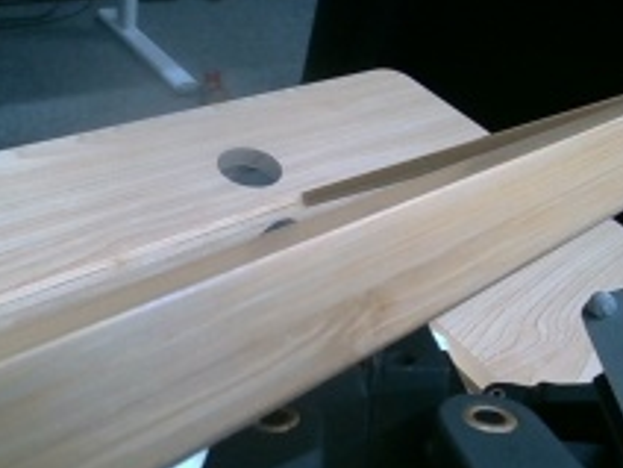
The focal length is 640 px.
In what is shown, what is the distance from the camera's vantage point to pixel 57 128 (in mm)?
1571

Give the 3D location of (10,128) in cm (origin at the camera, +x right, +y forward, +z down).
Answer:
(-73.0, 152.8, -25.6)

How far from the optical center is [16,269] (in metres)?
0.360

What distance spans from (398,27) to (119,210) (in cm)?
107.6

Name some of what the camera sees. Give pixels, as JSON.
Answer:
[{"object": "box lid", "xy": [271, 325]}]

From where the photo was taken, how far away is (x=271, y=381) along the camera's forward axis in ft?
0.205

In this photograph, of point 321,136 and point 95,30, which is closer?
point 321,136

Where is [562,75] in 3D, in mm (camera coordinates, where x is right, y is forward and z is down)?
(423, 1119, -266)

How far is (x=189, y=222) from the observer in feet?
1.394

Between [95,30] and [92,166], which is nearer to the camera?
[92,166]

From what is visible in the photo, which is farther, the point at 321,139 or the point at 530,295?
the point at 321,139

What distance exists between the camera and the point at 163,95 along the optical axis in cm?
179.2

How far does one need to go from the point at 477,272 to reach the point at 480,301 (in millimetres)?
367

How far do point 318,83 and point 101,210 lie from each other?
0.906 ft

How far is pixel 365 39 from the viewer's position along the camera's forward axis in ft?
4.709

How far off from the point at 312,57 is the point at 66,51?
771 millimetres

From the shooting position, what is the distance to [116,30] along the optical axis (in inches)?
78.09

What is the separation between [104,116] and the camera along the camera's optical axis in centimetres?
165.3
